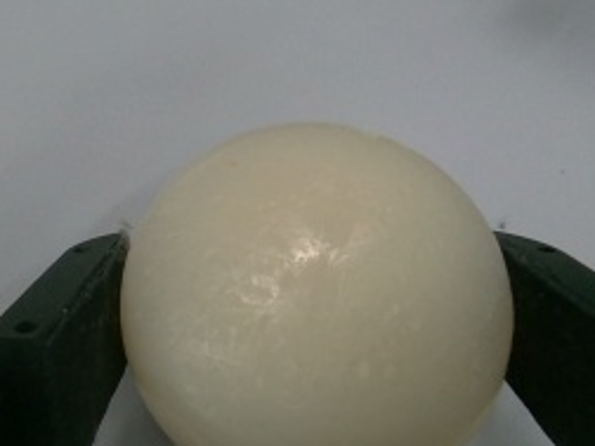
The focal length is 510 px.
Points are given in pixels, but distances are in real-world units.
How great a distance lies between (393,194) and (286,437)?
0.126 feet

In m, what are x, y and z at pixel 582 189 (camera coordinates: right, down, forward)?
(0.074, -0.008, 0.141)

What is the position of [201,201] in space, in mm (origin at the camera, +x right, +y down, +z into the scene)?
(-15, -3, 80)

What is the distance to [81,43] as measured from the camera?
145 millimetres

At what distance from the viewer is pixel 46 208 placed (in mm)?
119

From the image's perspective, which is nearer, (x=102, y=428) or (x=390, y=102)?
(x=102, y=428)

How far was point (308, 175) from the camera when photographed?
80 millimetres

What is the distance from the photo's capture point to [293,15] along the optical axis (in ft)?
0.521

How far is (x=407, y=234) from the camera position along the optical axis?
77 mm

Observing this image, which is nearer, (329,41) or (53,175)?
(53,175)

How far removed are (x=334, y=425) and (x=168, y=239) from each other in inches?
1.44

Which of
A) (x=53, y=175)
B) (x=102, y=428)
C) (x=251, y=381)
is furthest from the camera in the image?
(x=53, y=175)

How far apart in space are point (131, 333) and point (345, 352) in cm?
3.3

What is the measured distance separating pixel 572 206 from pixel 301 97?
0.250 feet

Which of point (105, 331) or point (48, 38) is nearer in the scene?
point (105, 331)

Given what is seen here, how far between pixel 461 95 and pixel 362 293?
0.325 feet

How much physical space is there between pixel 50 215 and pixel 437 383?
0.310ft

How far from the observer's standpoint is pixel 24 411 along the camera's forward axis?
2.48 inches

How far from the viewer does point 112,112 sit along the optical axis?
5.30 inches

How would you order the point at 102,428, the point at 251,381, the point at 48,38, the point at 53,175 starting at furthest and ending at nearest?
the point at 48,38 → the point at 53,175 → the point at 102,428 → the point at 251,381

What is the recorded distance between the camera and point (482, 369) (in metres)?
0.077

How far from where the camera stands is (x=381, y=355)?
70 mm

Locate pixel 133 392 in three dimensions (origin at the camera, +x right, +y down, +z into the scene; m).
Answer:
(-0.029, 0.030, 0.088)
